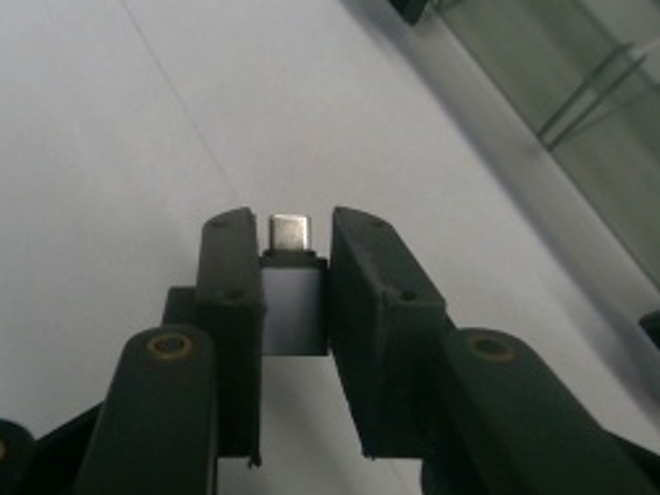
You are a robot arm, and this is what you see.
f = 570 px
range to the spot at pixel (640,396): 14.3 centimetres
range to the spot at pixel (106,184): 14.7 centimetres
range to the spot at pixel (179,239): 14.5 centimetres
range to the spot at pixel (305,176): 15.1 centimetres
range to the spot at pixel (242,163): 15.1 centimetres
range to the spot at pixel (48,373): 13.4 centimetres
